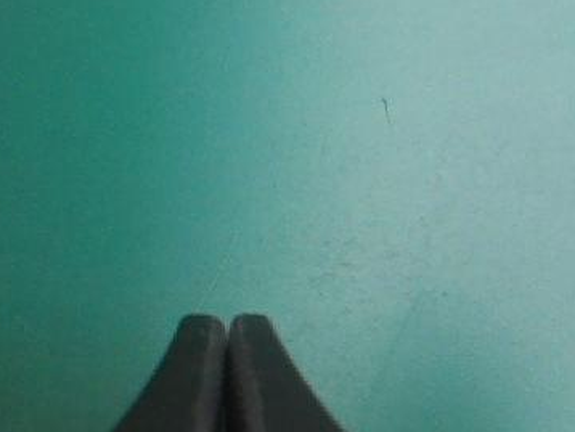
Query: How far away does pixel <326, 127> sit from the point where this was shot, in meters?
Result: 0.37
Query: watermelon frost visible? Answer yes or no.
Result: No.
